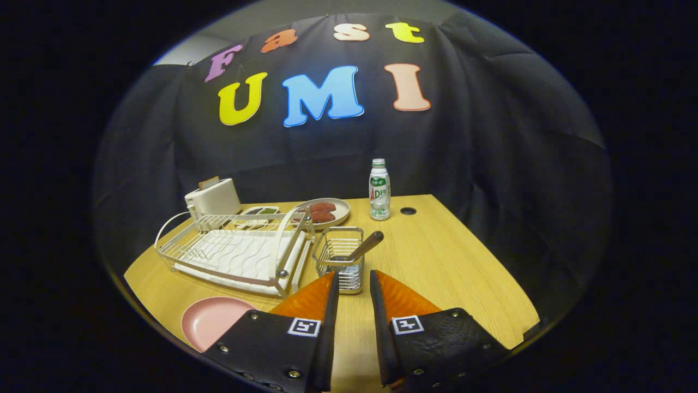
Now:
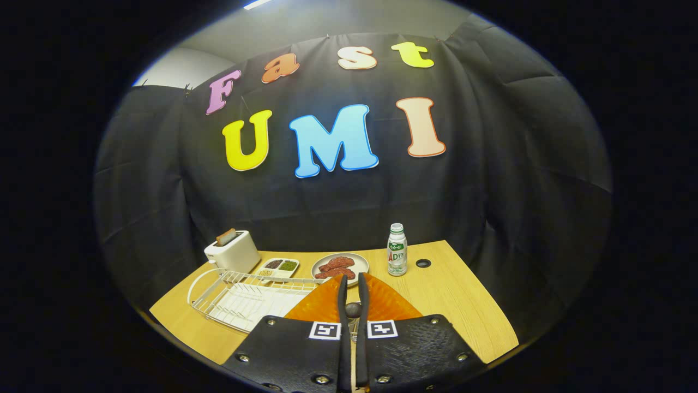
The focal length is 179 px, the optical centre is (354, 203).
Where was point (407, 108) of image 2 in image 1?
[394, 71]
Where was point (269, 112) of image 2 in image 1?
[265, 74]
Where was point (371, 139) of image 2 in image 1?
[358, 93]
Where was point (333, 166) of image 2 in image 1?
[320, 115]
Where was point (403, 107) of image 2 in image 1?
[391, 70]
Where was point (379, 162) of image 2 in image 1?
[364, 112]
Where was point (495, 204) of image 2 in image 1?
[483, 162]
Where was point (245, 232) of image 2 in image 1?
[228, 179]
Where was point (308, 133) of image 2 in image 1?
[299, 88]
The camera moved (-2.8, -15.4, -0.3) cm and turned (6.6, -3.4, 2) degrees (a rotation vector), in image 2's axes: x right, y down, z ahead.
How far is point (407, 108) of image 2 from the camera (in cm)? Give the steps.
Same point in image 1: (394, 71)
Lens distortion: too large to triangulate
Depth by eye ≈ 59.3 cm
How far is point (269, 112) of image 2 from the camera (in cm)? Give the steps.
Same point in image 1: (265, 74)
Lens distortion: too large to triangulate
Depth by eye ≈ 63.5 cm
